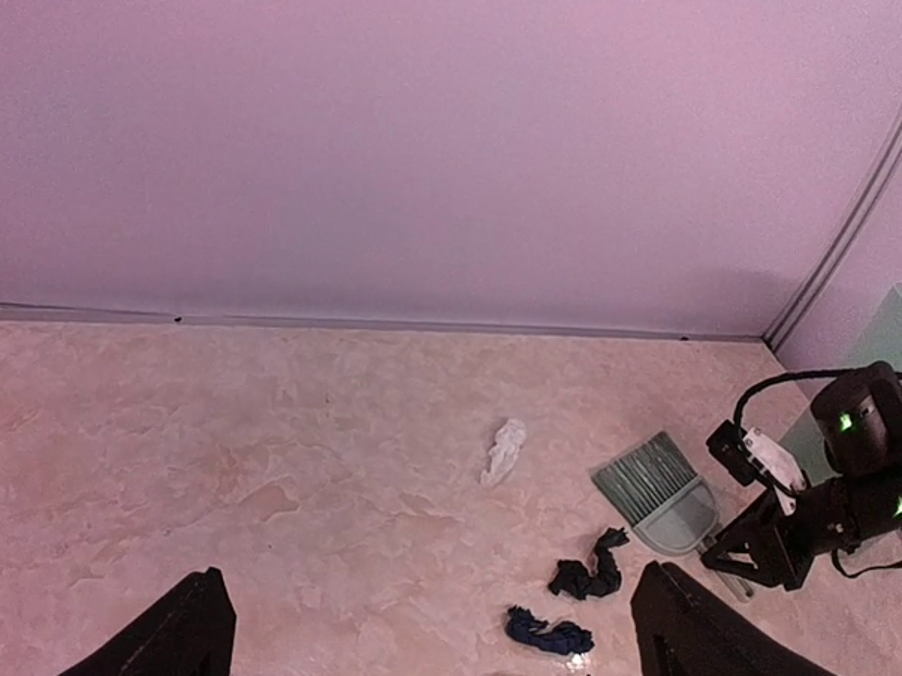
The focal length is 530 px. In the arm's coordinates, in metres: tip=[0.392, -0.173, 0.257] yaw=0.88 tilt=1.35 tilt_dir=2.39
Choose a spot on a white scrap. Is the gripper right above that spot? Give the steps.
White scrap: pixel (504, 450)
Spot straight below the gripper: below the image
Offset right in the image ~ 0.133 m
Offset up in the image ~ 0.245 m
Image right, in the arm's axes = (cos(yaw), sin(yaw)) = (cos(0.88), sin(0.88)) = (0.637, 0.771)
Image up, in the arm's axes = (-sin(yaw), cos(yaw)) = (-0.771, 0.637)
Move = offset right * image right + offset up * image up = 0.133 * (0.637, 0.771) + 0.245 * (-0.771, 0.637) = (-0.104, 0.259) m
Goal = tip + move = (0.392, -0.173) + (-0.104, 0.259) = (0.288, 0.086) m
Distance to move = sqrt((-0.104)**2 + 0.259**2) = 0.279 m
Lined up (within 0.02 m)? 0.279 >= 0.02, so no
